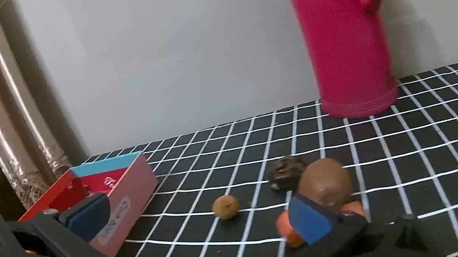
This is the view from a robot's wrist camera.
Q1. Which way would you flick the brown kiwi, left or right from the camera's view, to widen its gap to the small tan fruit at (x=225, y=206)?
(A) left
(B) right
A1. (B) right

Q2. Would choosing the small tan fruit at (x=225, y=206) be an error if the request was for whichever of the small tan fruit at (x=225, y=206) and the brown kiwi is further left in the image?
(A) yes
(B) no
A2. (B) no

